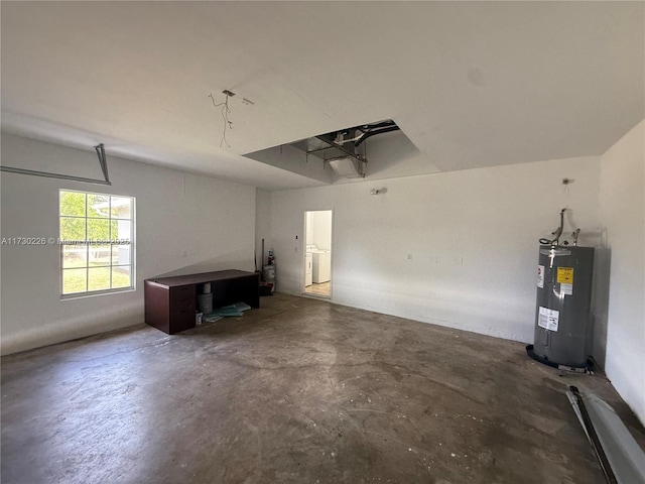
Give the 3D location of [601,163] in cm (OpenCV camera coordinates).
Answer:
(350, -98, 334)

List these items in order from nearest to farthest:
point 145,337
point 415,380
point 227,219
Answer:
point 415,380
point 145,337
point 227,219

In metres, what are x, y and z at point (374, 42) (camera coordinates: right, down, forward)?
(0.29, -1.12, 1.50)

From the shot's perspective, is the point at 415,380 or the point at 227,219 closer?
the point at 415,380

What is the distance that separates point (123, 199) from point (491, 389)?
5.47 meters

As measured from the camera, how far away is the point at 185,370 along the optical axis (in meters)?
2.89

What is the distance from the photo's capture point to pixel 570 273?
9.91 feet

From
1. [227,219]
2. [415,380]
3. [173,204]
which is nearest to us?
[415,380]

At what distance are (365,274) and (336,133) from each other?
268 centimetres

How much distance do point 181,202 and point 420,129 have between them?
4.13 metres

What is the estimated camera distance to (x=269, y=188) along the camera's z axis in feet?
20.8

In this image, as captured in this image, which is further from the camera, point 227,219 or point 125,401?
point 227,219

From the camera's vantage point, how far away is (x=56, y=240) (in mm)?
3447

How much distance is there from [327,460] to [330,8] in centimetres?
262

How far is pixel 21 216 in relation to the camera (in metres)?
3.18

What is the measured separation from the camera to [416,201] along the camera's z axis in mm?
4684

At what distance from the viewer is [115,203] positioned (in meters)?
4.09

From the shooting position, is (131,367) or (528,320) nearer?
(131,367)

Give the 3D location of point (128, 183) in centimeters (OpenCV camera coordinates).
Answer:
(-300, -91, 411)

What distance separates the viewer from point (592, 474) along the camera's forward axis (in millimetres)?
1710

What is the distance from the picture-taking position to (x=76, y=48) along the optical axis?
1613mm

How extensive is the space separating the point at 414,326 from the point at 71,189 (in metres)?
5.44

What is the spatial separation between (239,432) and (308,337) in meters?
1.91
